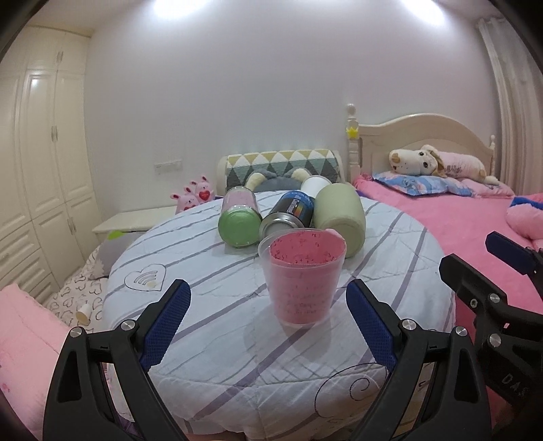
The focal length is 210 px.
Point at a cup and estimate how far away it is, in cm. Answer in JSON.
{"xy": [302, 278], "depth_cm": 14.0}
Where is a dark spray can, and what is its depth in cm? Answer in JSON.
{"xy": [288, 212], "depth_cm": 26.3}
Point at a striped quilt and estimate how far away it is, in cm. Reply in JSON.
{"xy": [210, 271], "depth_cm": 25.0}
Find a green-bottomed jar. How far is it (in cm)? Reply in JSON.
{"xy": [239, 215], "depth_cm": 29.2}
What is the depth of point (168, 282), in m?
0.230
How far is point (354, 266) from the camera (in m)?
0.232
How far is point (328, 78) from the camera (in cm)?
107.2
